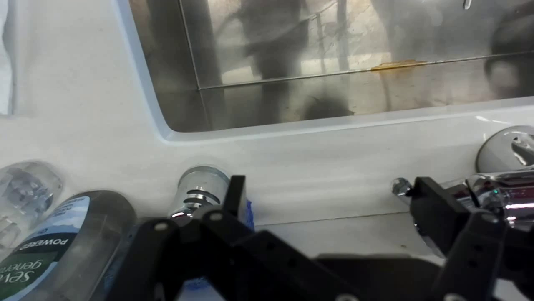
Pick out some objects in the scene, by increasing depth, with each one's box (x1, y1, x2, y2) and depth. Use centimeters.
- chrome faucet: [392, 126, 534, 231], 18.9 cm
- clear plastic bottle: [0, 191, 136, 301], 19.4 cm
- white paper towel: [0, 0, 13, 115], 20.9 cm
- clear plastic bottle: [0, 162, 62, 260], 24.5 cm
- stainless steel sink: [129, 0, 534, 132], 38.7 cm

